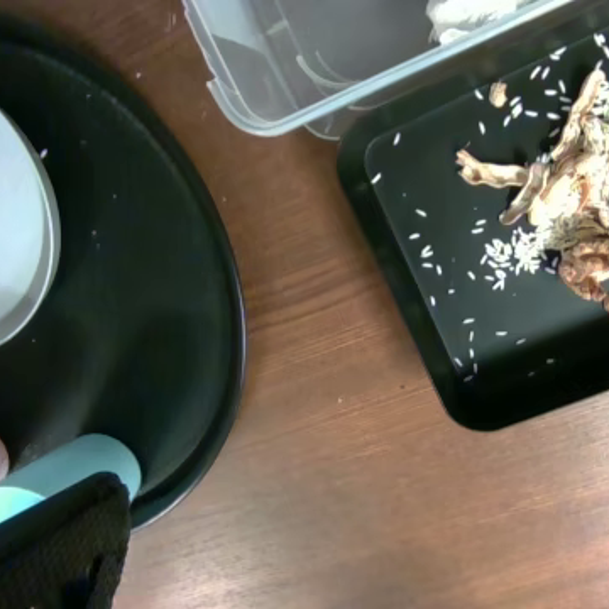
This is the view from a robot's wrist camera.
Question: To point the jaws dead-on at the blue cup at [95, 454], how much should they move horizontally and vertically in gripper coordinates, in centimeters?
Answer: 19.3 cm to the left / 16.8 cm down

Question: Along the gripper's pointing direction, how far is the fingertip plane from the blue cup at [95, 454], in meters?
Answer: 0.213 m

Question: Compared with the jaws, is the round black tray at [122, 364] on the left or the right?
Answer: left

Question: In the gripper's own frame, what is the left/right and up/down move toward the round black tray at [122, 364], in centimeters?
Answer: 17.8 cm to the left / 11.8 cm down

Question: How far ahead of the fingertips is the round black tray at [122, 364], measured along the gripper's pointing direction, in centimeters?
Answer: 24.4 cm

